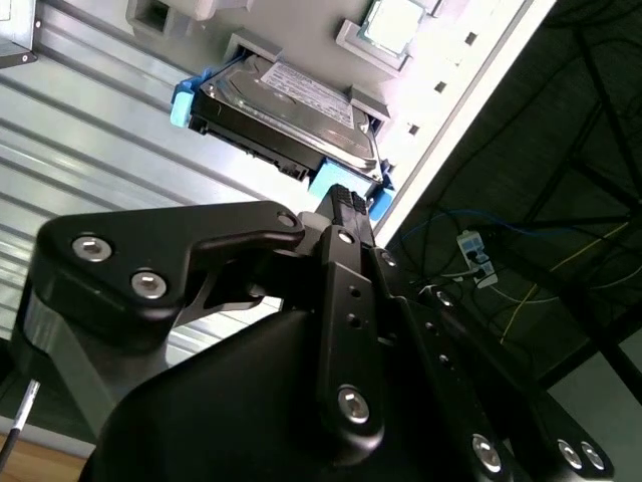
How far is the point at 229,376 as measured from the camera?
0.222ft

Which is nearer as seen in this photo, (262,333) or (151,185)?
(262,333)

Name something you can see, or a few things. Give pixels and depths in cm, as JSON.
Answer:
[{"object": "disk", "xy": [291, 105], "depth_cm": 21.6}]

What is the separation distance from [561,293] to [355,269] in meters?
1.497

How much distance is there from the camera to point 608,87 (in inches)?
42.53

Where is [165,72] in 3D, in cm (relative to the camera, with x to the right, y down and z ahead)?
(-12.7, -13.7, 32.5)

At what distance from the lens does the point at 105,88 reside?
1.093 feet

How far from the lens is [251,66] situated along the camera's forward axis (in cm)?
23.9

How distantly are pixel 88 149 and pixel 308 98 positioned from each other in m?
0.237

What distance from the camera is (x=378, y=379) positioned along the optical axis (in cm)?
7.3

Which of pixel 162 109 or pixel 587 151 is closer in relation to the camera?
pixel 162 109

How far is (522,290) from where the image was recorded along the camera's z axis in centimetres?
142.3

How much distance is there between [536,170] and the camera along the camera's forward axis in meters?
1.205

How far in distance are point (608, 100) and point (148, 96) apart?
119.3 centimetres

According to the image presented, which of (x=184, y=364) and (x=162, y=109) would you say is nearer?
(x=184, y=364)

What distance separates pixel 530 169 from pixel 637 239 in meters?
0.487

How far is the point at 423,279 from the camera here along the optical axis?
143.6cm

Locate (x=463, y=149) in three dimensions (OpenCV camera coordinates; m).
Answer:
(0.432, -0.269, 1.185)
